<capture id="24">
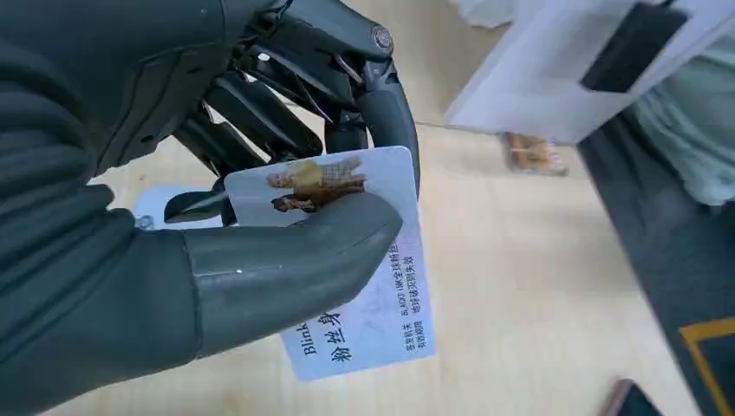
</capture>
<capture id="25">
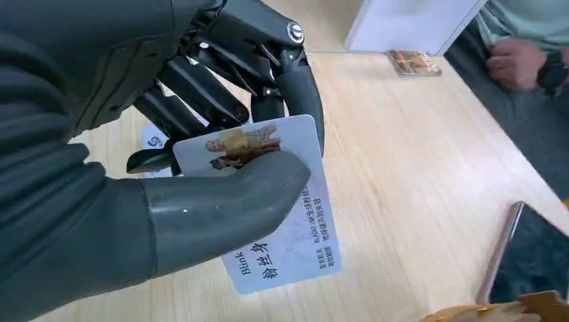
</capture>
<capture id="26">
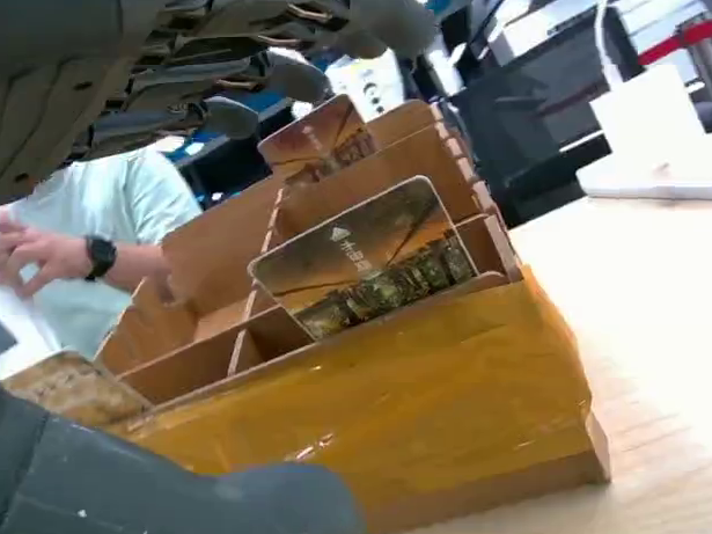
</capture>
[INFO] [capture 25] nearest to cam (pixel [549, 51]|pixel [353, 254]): pixel [353, 254]
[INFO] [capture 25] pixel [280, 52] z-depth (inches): 5.6
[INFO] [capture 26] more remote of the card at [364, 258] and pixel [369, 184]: pixel [369, 184]
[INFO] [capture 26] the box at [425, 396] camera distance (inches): 5.8
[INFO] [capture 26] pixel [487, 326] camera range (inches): 5.5
